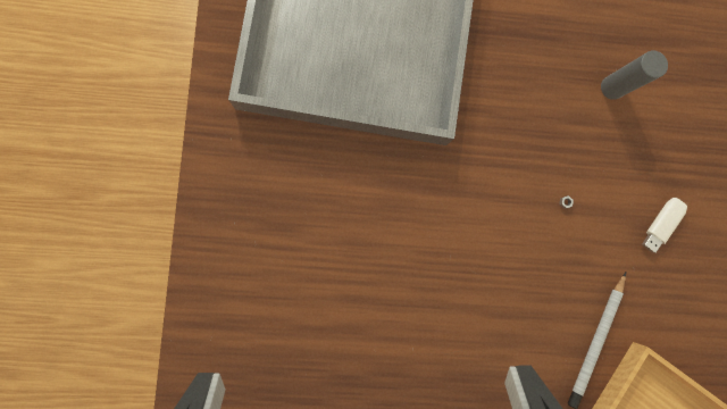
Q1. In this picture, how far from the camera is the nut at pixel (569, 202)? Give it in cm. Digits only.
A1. 38.4

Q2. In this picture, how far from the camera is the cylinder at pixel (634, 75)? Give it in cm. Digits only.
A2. 35.6

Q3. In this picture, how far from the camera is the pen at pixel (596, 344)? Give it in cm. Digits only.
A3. 36.9

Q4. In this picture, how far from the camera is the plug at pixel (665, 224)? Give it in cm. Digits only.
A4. 38.1

